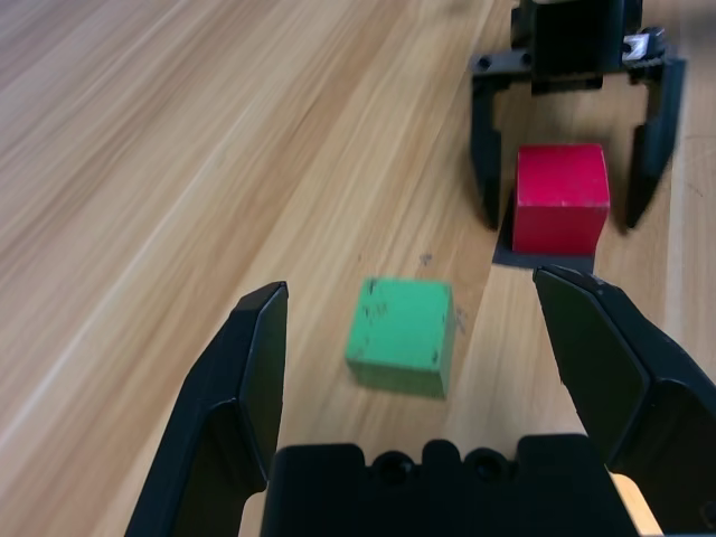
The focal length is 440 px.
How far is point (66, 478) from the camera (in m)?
0.219
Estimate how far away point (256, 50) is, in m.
0.414
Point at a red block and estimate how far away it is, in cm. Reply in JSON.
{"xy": [563, 187], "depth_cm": 20.7}
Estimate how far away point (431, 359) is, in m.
0.172
